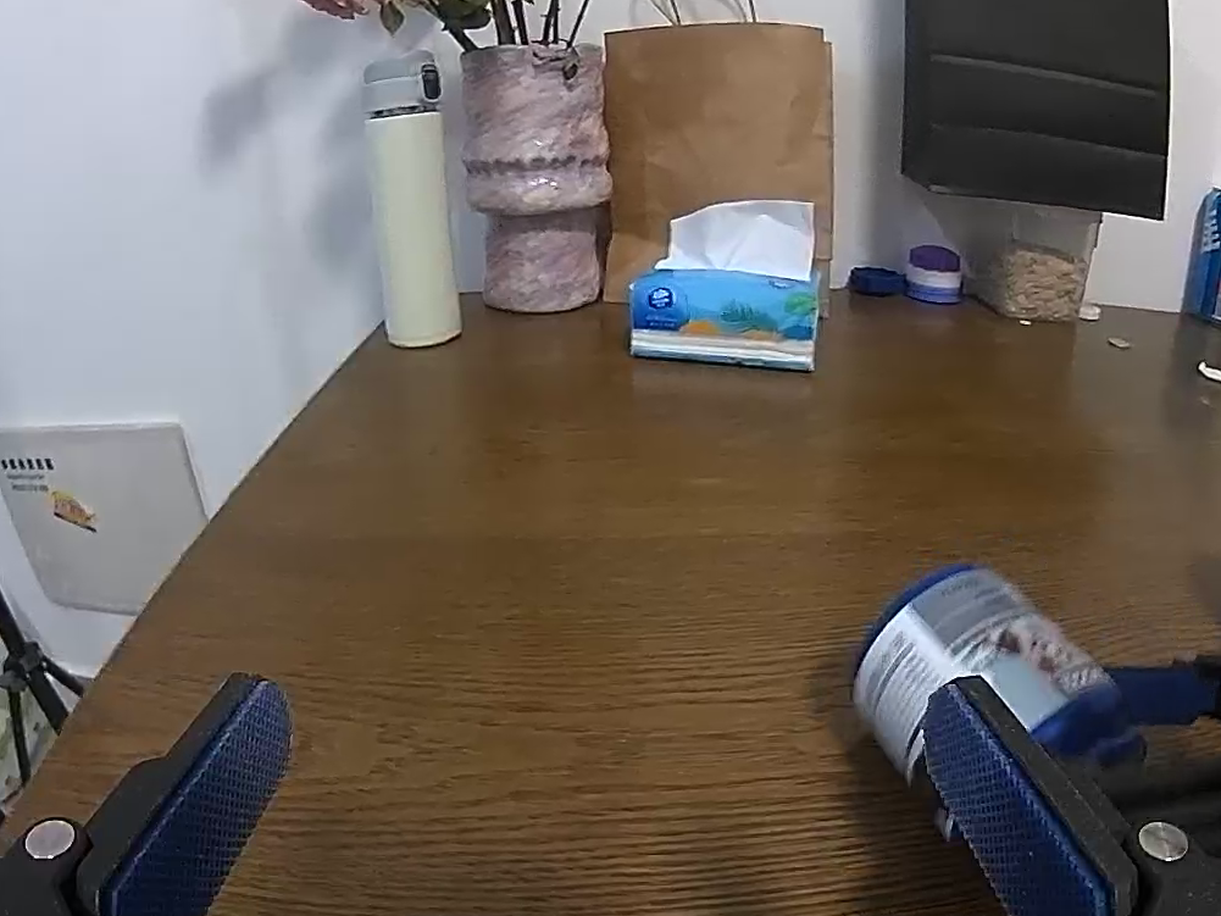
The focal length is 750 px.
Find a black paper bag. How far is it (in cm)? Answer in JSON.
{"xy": [1039, 29], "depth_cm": 48.9}
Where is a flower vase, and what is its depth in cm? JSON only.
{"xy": [538, 144], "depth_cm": 56.9}
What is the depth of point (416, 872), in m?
0.190
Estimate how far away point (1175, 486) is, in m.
0.361
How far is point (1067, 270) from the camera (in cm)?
61.4
